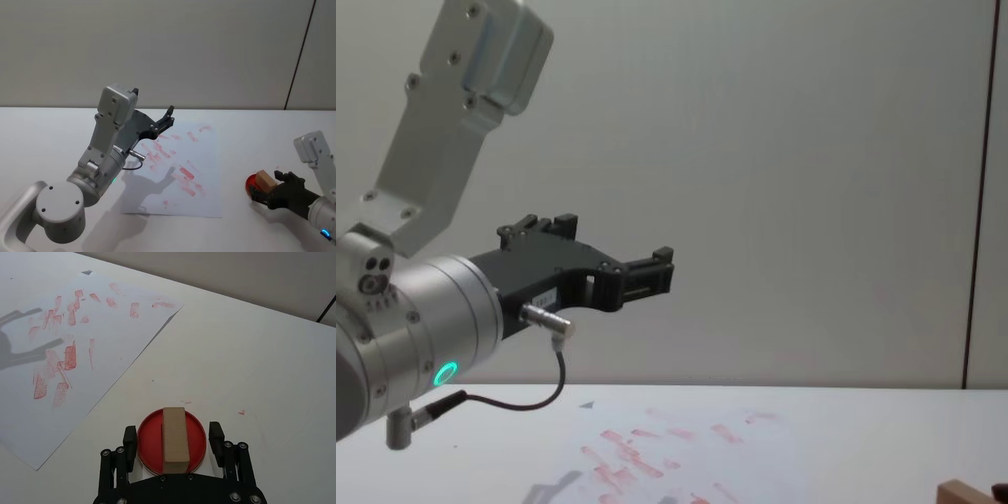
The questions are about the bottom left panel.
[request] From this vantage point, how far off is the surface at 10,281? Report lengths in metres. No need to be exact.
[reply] 0.36
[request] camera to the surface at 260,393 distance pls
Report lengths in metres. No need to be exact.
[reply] 0.24
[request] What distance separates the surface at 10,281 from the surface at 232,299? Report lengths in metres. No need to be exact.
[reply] 0.39
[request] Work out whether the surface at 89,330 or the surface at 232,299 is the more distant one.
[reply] surface at 232,299
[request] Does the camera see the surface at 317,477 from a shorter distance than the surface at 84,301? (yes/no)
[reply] yes
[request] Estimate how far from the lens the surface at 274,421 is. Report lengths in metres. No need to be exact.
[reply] 0.22
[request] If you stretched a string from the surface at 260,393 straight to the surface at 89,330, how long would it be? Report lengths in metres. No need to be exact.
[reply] 0.24
